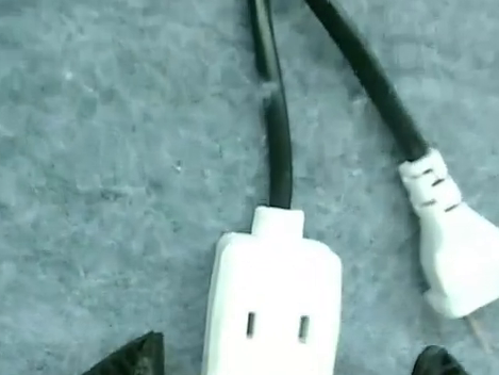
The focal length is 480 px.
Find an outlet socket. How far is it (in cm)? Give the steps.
Position in the image: (271, 337)
Endpoints: (207, 322), (338, 334)
Size in the image = √((338 - 207)² + (334 - 322)²) = 132 px
True size ≈ 3.2 cm
Depth = focal length · true size / size in the image = 480 · 3.2 / 132 = 11.6 cm
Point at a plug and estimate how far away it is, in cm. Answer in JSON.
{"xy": [467, 257], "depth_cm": 12.2}
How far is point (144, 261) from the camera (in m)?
0.129
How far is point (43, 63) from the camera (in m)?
0.114
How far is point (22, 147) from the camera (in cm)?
11.9
